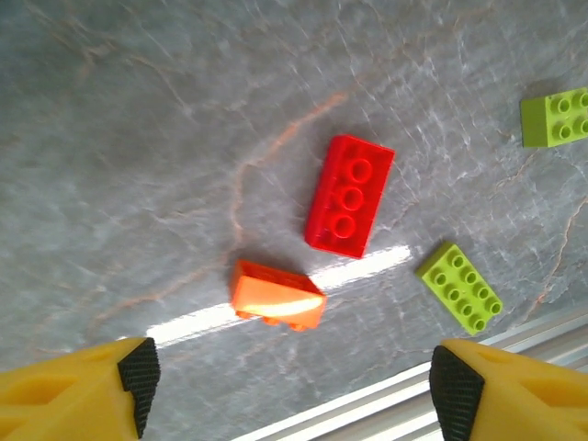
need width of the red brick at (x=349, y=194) 3.7 centimeters
